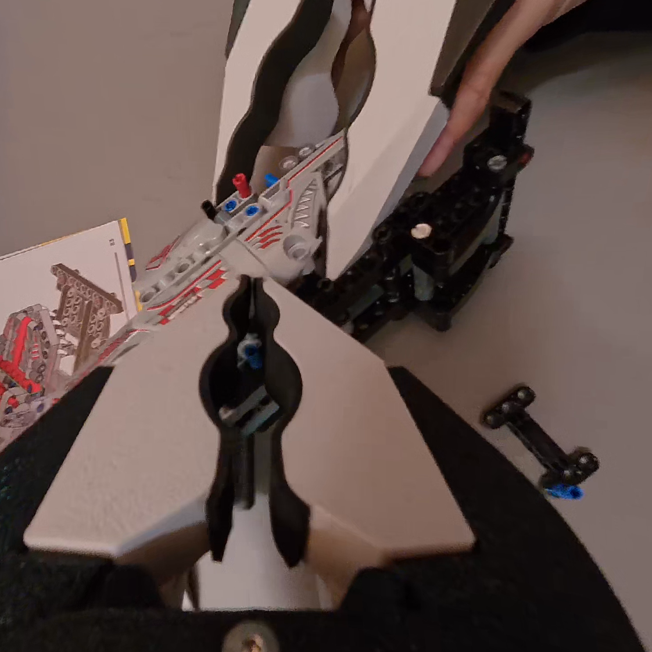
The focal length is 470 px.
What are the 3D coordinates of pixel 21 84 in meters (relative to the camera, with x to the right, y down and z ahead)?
(-0.185, -0.145, 0.256)

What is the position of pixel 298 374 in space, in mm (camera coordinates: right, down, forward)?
(-7, 10, 96)

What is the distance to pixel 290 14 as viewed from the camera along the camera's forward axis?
6.44 inches

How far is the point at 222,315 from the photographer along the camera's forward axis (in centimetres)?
11.1

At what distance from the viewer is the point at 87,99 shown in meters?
0.252

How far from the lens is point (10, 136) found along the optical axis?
0.248m

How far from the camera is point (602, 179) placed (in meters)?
0.233

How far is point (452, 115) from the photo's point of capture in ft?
0.527

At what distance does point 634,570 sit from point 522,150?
0.525ft

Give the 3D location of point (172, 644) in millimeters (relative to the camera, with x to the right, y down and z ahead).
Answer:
(-17, 34, 48)

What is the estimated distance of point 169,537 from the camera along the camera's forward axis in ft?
0.207

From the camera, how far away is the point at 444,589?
0.205 feet

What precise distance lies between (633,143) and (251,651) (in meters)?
0.262

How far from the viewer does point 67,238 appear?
23.2 centimetres
